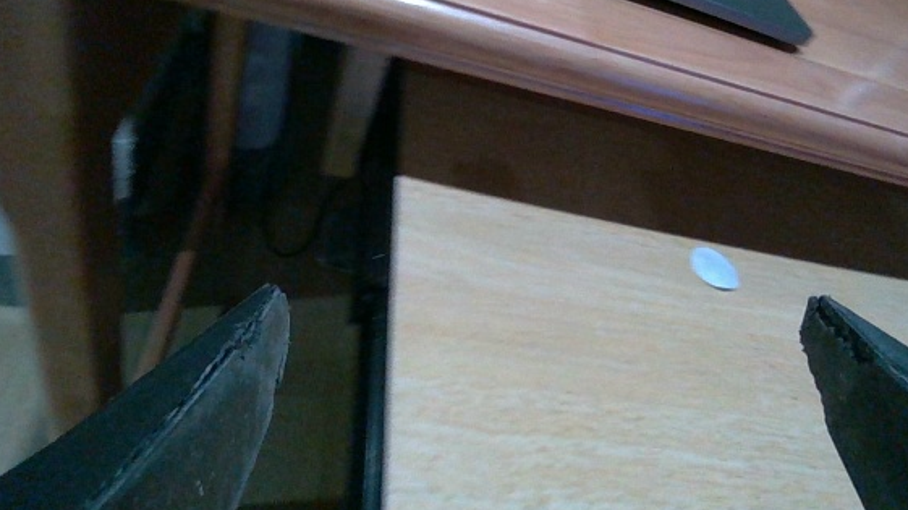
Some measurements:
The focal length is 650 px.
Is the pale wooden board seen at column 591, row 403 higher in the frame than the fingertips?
No.
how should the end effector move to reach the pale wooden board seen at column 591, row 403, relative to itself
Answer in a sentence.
The displacement from the fingertips to the pale wooden board seen at column 591, row 403 in the end-effector frame is 27 millimetres right, 110 millimetres down and 77 millimetres forward.
